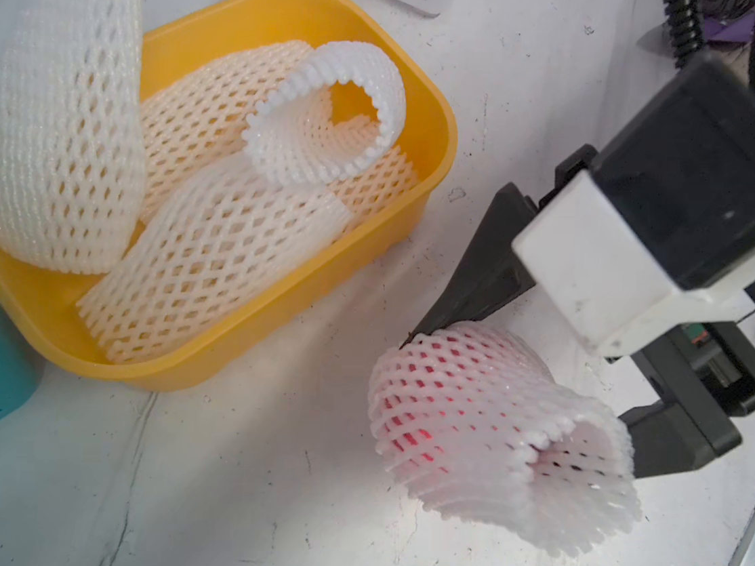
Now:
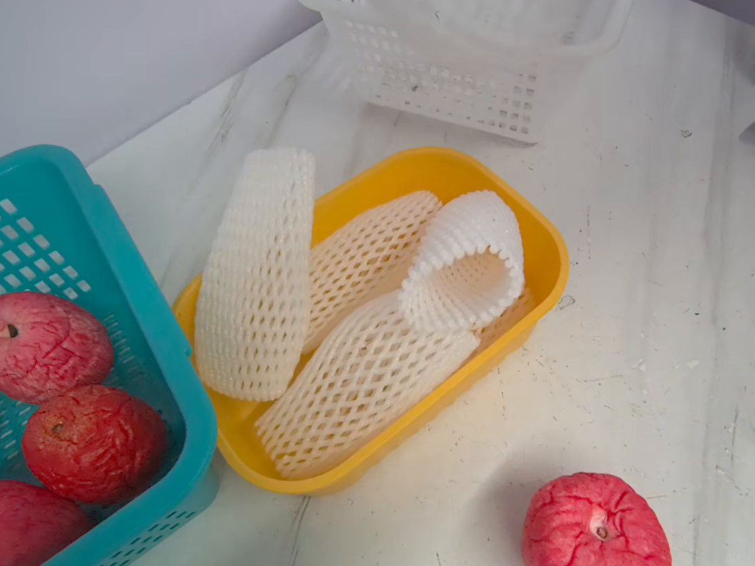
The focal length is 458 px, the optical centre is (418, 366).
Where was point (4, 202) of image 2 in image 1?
out of view
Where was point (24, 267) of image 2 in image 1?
out of view
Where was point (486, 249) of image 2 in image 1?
[349, 79]
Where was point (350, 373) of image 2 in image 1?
[193, 240]
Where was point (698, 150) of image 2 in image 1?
[598, 50]
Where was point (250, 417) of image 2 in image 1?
[73, 299]
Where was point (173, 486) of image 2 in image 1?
out of view
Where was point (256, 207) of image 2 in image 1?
[56, 8]
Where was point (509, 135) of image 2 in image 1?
[405, 1]
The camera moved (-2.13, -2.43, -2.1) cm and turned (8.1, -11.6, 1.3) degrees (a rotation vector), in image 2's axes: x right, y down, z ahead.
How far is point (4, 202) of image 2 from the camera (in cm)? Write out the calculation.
Same point in image 1: out of view, so can't triangulate
Depth by eye ≈ 30.0 cm
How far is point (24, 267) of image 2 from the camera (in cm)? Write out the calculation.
Same point in image 1: out of view, so can't triangulate
Depth by eye ≈ 32.6 cm
